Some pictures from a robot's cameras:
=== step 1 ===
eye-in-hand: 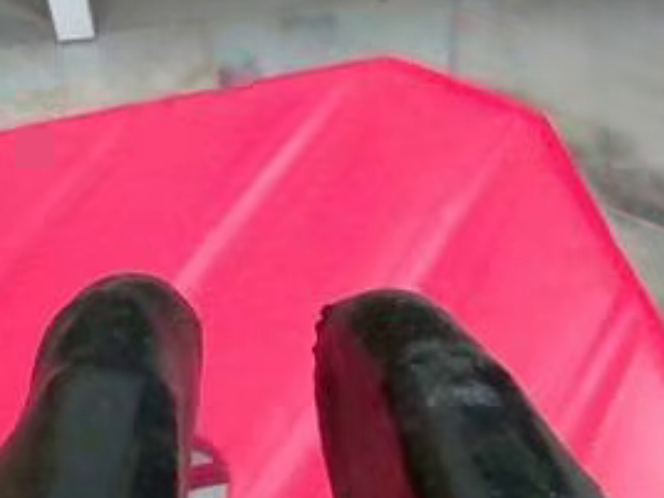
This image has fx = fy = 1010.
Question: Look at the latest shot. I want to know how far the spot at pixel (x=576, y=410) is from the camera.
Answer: 244 millimetres

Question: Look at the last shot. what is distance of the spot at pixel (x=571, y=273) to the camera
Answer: 270 millimetres

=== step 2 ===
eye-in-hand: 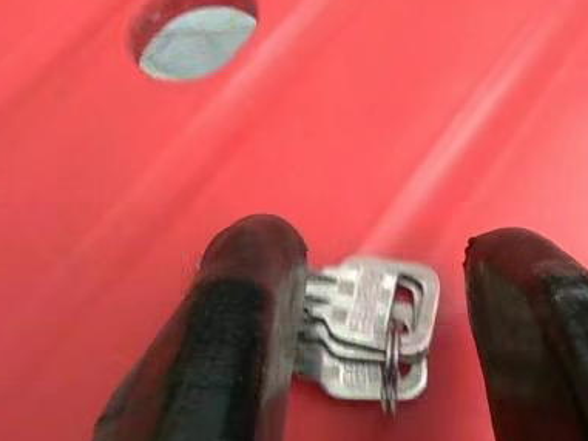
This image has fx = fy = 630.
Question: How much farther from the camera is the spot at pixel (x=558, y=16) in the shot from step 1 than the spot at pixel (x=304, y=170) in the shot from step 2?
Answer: 909 millimetres

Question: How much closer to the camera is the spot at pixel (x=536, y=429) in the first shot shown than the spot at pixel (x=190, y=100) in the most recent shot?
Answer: 64 millimetres

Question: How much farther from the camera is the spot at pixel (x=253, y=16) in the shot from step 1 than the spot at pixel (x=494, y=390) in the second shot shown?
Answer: 951 millimetres

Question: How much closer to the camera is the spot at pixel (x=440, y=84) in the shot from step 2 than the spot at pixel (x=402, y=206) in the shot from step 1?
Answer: 153 millimetres

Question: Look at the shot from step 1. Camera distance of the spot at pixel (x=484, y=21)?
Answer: 1030 millimetres

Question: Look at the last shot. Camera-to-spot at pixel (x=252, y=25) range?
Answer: 147 millimetres

